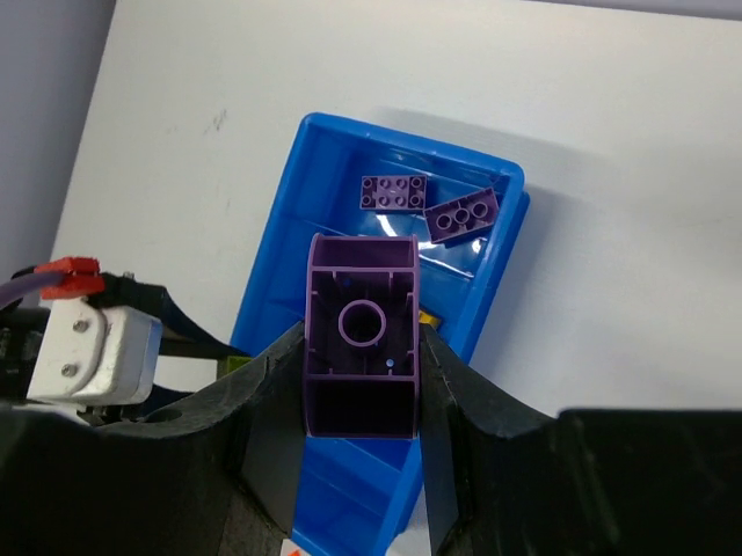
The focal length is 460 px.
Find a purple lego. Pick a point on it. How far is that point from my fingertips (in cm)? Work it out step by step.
Where the fingertips would meet: pixel (364, 332), depth ~ 14.9 cm
Purple lego: pixel (362, 330), depth ~ 14.1 cm
Forward = object depth - fingertip depth = 14.1 - 14.9 = -0.8 cm
Right of the fingertips ~ 0.0 cm
Down from the fingertips ~ -0.1 cm
Distance = sqrt(forward**2 + right**2 + down**2) = sqrt((-0.8)**2 + 0.0**2 + (-0.1)**2) = 0.8 cm
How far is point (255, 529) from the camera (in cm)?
8.1
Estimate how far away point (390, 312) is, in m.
0.140
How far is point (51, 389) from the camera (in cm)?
20.2
